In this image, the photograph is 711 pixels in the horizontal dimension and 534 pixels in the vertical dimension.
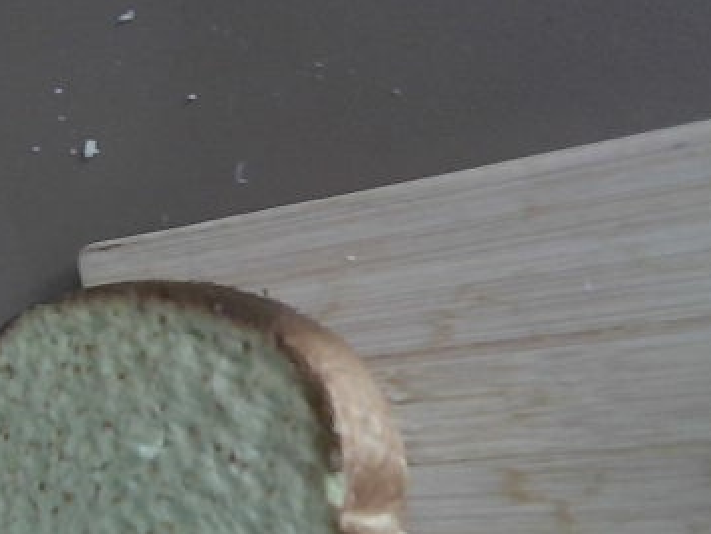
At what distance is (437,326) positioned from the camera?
0.207m

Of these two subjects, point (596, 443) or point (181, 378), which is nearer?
point (181, 378)

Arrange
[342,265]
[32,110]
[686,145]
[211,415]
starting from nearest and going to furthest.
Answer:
[211,415], [686,145], [342,265], [32,110]

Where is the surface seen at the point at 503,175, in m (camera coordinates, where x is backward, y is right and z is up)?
(-0.201, 0.031, 0.019)

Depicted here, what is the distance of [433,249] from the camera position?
206mm

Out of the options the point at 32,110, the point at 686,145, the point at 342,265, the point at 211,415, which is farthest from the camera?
the point at 32,110

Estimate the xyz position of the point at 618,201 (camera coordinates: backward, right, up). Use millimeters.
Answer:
(-195, 54, 13)

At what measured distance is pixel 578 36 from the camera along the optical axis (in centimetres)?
21.1

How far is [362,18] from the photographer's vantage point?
223 mm

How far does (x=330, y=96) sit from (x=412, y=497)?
9.8 centimetres

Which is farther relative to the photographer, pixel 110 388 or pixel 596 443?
pixel 596 443

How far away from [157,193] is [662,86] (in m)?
0.125

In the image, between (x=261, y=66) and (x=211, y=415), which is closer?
(x=211, y=415)

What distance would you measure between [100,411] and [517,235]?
10.0 centimetres

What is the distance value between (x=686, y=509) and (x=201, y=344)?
0.385 ft

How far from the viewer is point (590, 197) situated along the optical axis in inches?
7.74

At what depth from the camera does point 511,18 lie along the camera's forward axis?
214 millimetres

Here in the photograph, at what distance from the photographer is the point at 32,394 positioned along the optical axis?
14.9 cm

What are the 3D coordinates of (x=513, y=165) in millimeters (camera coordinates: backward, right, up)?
(-200, 33, 22)

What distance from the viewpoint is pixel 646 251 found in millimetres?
195

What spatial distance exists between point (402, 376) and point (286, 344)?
0.085 m

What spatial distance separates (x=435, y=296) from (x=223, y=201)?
64mm

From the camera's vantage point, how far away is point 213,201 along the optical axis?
0.237 m
